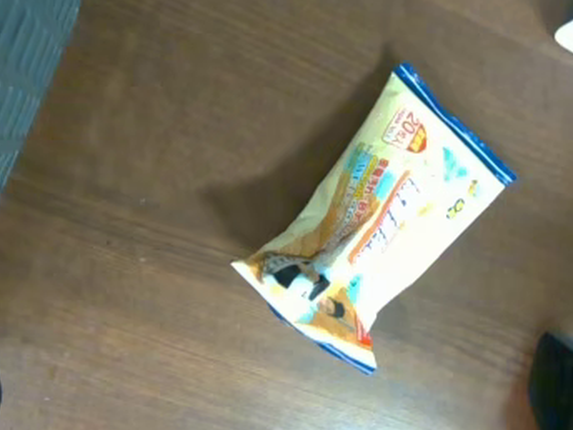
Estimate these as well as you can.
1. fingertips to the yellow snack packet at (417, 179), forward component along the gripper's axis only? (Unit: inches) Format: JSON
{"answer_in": 11.8}
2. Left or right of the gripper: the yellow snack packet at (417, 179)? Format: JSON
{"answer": "right"}
